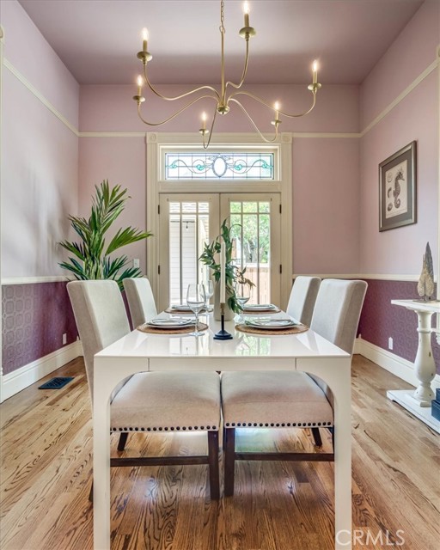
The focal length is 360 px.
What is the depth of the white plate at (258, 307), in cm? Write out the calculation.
Opposite edges: (242, 308), (277, 308)
Physical size ≈ 24.0 cm
Size in pixels = 277 − 242 = 35 px
Depth = focal length × physical size / size in pixels = 360 × 24.0 / 35 = 246.9 cm
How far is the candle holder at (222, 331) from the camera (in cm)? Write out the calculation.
Opposite edges: (220, 303), (229, 340)
Physical size ≈ 14.9 cm
Size in pixels = √((229 − 220)² + (340 − 303)²) = 38 px
Depth = focal length × physical size / size in pixels = 360 × 14.9 / 38 = 141.2 cm
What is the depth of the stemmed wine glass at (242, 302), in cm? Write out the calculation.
Opposite edges: (243, 284), (241, 322)
Physical size ≈ 20.3 cm
Size in pixels = √((243 − 241)² + (322 − 284)²) = 38 px
Depth = focal length × physical size / size in pixels = 360 × 20.3 / 38 = 192.3 cm
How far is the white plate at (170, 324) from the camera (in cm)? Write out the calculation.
Opposite edges: (146, 323), (195, 323)
Physical size ≈ 22.8 cm
Size in pixels = 195 − 146 = 49 px
Depth = focal length × physical size / size in pixels = 360 × 22.8 / 49 = 167.5 cm
